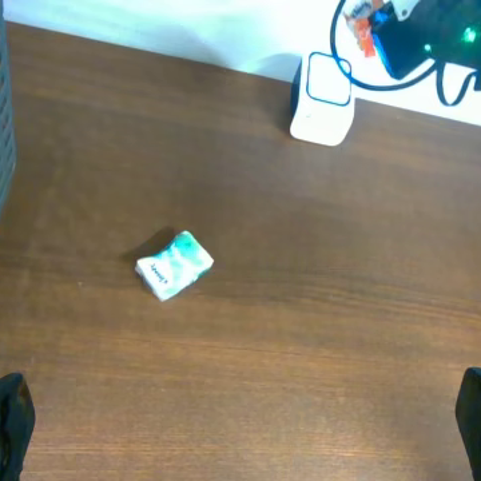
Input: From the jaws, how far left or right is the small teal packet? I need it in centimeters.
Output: Left by 8.3 cm
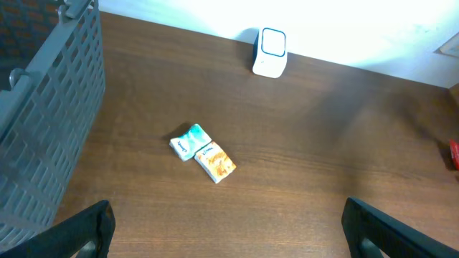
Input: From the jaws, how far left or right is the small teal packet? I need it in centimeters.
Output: Left by 8.4 cm
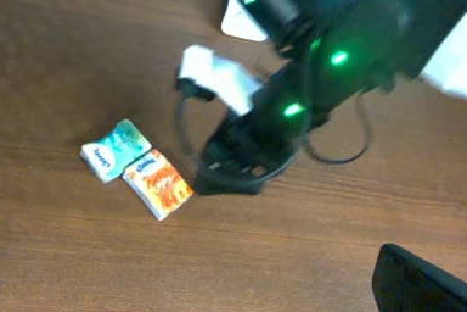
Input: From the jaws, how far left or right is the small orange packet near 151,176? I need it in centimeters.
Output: Left by 4.0 cm
